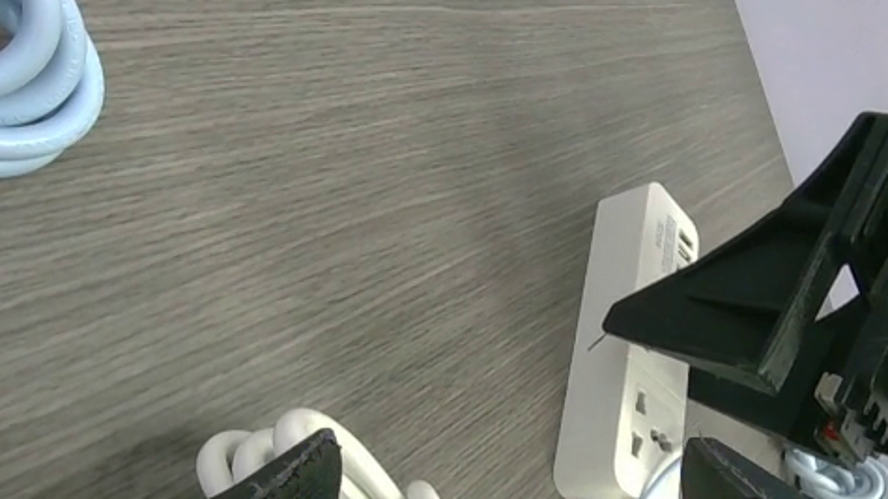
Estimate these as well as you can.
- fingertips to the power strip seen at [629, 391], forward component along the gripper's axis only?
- The power strip seen at [629, 391]: 101 mm.
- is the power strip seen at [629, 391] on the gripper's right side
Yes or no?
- yes
